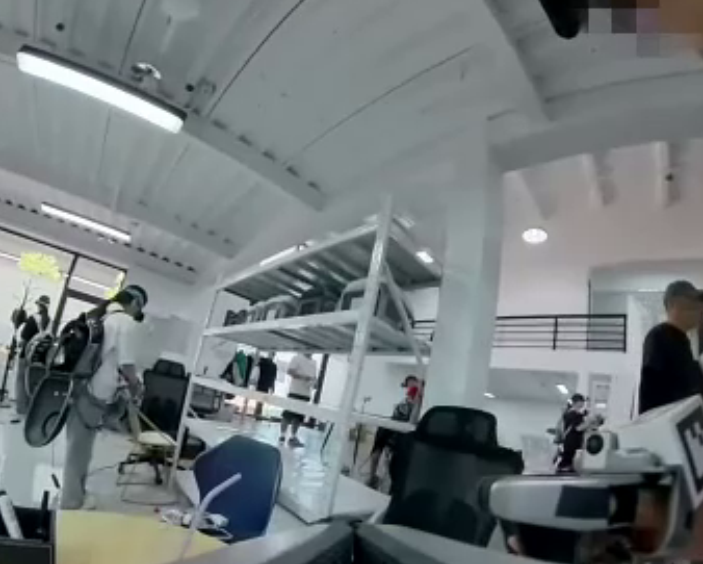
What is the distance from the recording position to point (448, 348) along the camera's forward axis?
1455mm

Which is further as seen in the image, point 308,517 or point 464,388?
point 464,388

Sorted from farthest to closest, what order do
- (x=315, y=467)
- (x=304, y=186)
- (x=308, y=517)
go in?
(x=304, y=186)
(x=315, y=467)
(x=308, y=517)

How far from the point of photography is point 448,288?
5.279ft

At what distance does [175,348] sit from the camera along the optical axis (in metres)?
5.209

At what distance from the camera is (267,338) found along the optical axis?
2304 mm

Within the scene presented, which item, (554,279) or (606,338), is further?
(554,279)

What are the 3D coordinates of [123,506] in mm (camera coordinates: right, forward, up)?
(-1695, 1574, -1517)

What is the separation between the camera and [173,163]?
3.007 meters

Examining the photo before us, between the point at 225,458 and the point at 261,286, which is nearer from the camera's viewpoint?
the point at 225,458

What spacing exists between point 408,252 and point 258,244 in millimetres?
2683

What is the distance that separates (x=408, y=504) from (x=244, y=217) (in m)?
3.659

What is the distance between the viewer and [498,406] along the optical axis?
660.7cm

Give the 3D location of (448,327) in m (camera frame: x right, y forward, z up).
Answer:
(0.478, 1.507, -0.213)

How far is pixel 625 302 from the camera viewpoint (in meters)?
5.923

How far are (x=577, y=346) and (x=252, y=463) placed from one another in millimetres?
7465

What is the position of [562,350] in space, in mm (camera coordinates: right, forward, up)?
(4746, 6175, -1309)

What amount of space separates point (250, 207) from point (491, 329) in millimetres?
3004

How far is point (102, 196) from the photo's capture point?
339.5 centimetres

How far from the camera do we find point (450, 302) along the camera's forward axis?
1.564m

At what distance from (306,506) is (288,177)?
263.2 cm

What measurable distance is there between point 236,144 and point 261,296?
132.6cm

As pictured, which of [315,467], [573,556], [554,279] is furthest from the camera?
[554,279]
